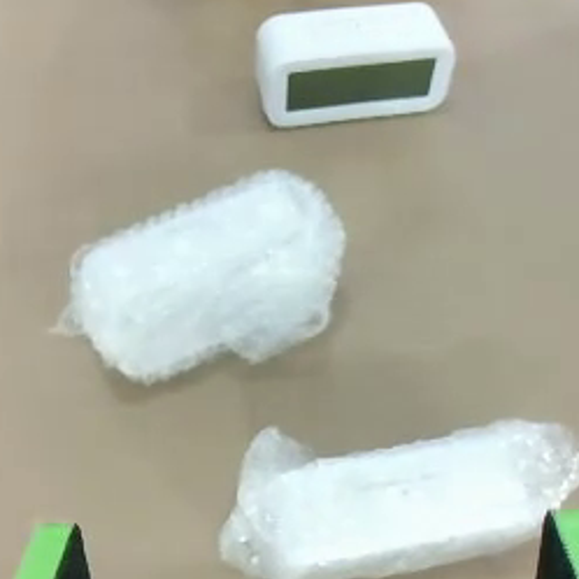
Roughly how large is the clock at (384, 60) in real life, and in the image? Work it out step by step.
Actual size ≈ 14.1 cm
Endpoints: (256, 73), (455, 53)
Size in pixels = √((455 − 256)² + (73 − 53)²) = 200 px
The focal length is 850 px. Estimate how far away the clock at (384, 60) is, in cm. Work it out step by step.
Distance from the camera = focal length × actual size / size in pixels = 850 × 14.1 / 200 = 59.9 cm
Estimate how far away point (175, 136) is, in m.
0.60
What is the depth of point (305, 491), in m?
0.41
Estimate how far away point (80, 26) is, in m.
0.66
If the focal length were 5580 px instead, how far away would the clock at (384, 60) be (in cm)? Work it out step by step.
Distance from the camera = focal length × actual size / size in pixels = 5580 × 14.1 / 200 = 393.4 cm
